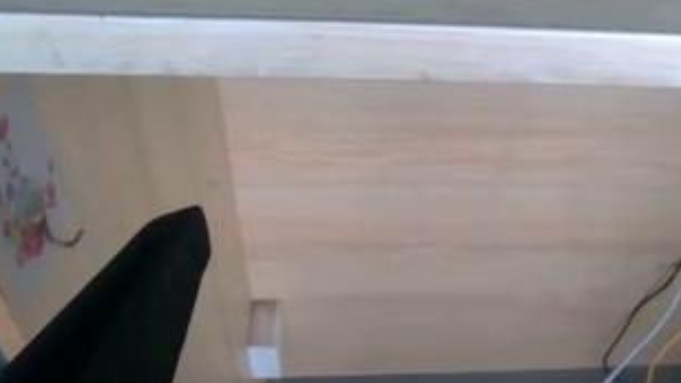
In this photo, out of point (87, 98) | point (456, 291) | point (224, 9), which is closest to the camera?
point (224, 9)

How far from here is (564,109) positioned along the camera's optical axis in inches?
35.19

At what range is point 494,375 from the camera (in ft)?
4.17

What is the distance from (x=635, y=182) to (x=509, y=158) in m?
0.19

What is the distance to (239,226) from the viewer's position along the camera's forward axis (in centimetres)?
101.5

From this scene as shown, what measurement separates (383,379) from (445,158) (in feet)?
1.65

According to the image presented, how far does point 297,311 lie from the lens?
3.776 ft

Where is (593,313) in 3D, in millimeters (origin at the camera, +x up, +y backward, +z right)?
(-203, -1168, 424)

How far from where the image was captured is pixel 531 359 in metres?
1.26

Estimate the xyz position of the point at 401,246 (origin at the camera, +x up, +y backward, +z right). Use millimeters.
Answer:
(-81, -1055, 92)

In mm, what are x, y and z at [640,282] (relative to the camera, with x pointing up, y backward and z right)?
(-145, -1119, 483)

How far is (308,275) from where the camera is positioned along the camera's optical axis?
1.09 m

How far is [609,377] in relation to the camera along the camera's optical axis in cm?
125.5

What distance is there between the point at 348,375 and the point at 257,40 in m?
1.11

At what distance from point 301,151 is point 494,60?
70.4 cm

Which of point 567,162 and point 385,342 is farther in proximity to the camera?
point 385,342

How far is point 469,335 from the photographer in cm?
120.5

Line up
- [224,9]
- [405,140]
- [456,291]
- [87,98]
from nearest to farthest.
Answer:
[224,9]
[87,98]
[405,140]
[456,291]

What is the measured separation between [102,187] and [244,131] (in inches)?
17.19

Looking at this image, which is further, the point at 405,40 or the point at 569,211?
the point at 569,211

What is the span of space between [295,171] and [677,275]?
0.63 meters

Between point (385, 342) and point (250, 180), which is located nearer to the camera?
point (250, 180)

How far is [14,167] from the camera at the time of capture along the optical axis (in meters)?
0.36
